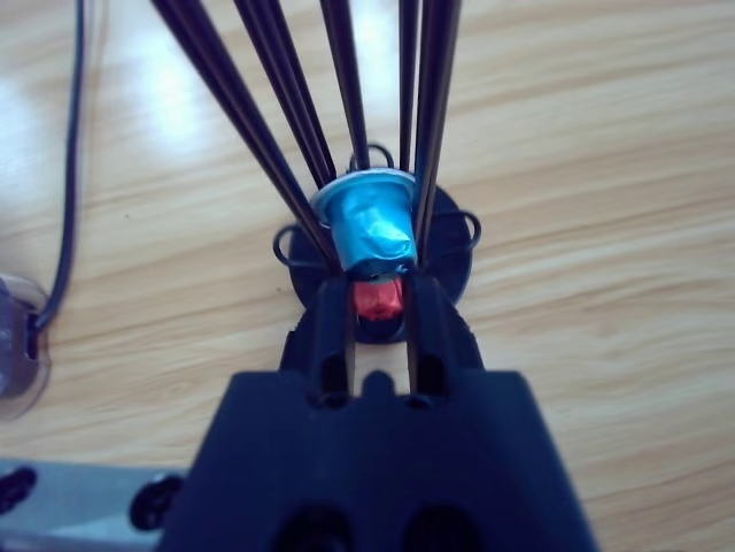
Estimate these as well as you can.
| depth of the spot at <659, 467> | 17.8 cm |
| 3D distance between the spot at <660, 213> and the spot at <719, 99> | 10.1 cm |
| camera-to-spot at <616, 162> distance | 21.5 cm |
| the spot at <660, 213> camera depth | 20.7 cm |
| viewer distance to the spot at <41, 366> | 20.7 cm |
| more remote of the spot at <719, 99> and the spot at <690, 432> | The spot at <719, 99> |
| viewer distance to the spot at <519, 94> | 22.9 cm |
